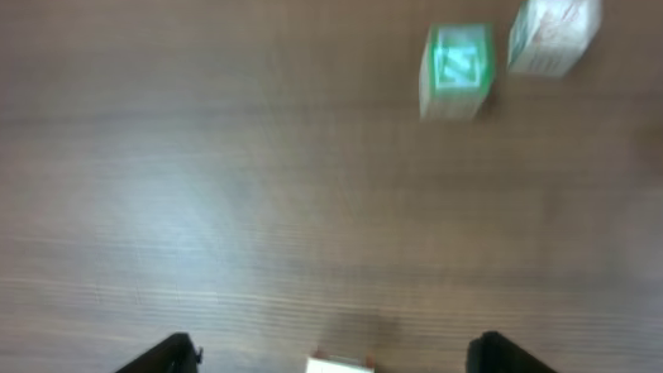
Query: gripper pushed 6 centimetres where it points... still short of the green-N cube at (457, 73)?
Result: yep
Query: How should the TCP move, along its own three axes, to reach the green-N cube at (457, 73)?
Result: 0.060 metres to the right, 0.043 metres up, 0.145 metres forward
